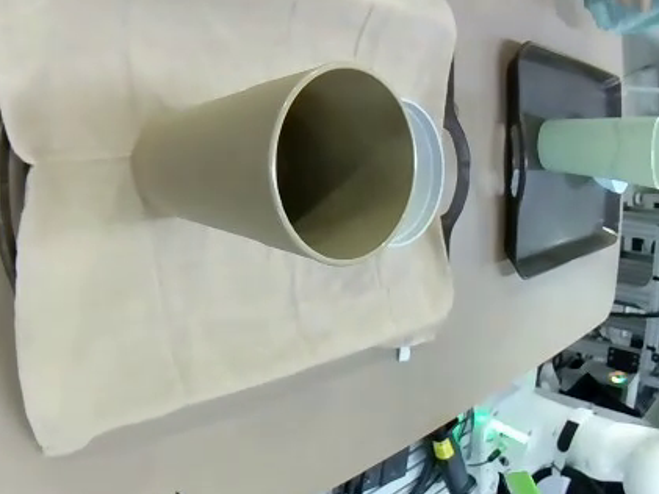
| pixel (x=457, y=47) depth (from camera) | 56 cm. |
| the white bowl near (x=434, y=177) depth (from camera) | 46 cm. |
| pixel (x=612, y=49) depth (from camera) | 90 cm. |
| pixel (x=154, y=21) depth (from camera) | 33 cm. |
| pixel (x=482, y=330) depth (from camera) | 66 cm. |
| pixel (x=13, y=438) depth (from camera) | 30 cm. |
